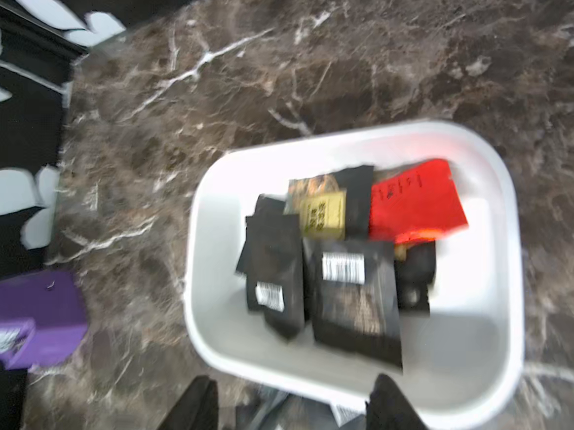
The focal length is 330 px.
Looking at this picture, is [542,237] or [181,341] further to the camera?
[181,341]

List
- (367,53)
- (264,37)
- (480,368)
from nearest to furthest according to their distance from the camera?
(480,368), (367,53), (264,37)

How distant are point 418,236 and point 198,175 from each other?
0.862ft

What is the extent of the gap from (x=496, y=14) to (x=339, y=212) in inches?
7.22

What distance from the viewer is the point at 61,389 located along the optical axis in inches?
19.70

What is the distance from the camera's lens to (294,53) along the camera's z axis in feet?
1.107

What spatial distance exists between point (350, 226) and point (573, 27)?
19.7 cm

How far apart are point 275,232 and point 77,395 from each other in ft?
1.323

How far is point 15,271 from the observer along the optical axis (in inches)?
22.18

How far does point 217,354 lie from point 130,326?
0.220 metres

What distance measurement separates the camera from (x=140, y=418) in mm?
403

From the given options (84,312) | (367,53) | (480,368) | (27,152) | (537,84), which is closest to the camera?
(480,368)

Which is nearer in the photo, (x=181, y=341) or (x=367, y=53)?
(x=367, y=53)

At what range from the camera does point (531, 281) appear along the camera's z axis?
22.0 centimetres

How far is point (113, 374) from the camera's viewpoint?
438 millimetres

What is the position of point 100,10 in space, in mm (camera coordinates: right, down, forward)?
(-293, -301, 507)

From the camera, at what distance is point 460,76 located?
0.830 ft

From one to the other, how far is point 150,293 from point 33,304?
17.4 centimetres

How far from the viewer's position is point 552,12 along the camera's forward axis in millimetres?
225

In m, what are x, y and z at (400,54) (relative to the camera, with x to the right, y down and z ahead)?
(0.098, -0.129, 0.279)

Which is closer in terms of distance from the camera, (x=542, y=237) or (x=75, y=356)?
(x=542, y=237)

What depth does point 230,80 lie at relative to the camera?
15.08 inches

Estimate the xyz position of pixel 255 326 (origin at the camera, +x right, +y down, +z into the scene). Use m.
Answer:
(-0.029, 0.095, 0.313)
